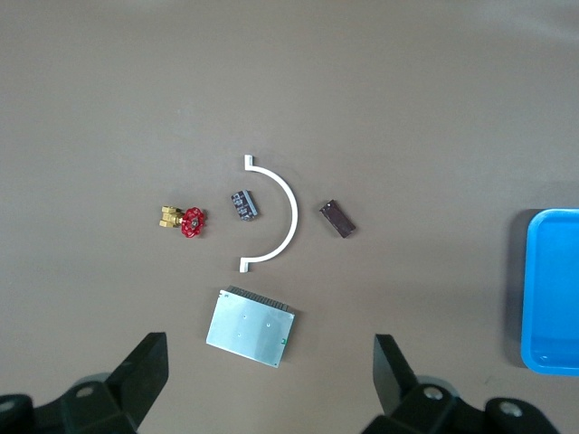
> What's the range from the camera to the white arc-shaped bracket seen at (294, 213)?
roughly 579 mm
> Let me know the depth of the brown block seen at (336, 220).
roughly 570 mm
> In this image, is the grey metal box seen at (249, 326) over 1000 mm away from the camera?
no
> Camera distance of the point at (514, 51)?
roughly 550 mm
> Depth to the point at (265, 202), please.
roughly 603 mm
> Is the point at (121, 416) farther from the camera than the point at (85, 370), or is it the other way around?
the point at (85, 370)
